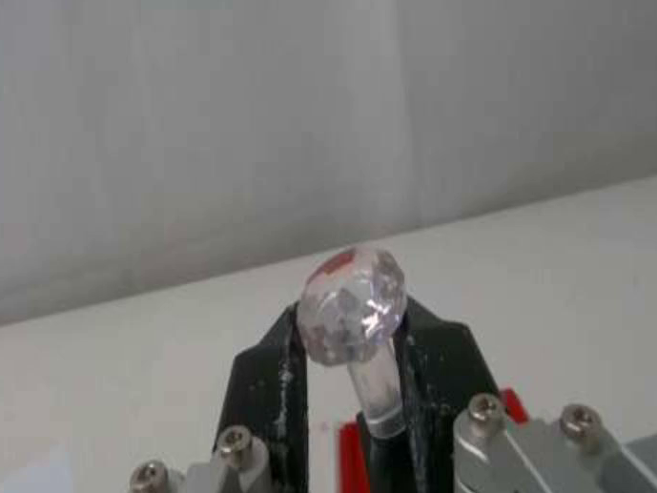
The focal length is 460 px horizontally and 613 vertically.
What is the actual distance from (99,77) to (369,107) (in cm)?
25.2

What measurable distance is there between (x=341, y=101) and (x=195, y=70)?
13.6cm

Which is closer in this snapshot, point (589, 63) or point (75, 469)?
point (75, 469)

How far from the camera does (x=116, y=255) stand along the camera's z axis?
466 millimetres

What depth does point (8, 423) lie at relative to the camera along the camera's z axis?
30.8 cm

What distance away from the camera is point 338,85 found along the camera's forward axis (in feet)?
1.398

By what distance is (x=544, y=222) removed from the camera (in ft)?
1.316

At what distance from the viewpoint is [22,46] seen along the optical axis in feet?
1.400

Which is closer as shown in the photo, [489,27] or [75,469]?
[75,469]

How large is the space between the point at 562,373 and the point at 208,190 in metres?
0.331

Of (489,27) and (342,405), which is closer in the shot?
(342,405)

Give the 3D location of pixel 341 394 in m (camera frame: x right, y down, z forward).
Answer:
(0.008, 0.064, 0.263)

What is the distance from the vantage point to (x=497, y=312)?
0.985 feet

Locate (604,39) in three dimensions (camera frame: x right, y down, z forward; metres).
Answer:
(0.244, -0.137, 0.411)

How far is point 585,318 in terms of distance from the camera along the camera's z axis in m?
0.274

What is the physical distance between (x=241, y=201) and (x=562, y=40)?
0.312 m

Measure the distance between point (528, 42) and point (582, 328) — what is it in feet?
0.750

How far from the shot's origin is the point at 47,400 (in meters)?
0.325

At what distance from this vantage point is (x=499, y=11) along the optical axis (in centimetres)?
40.9

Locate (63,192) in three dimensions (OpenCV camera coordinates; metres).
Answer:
(-0.263, -0.040, 0.454)

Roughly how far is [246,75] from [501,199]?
256mm
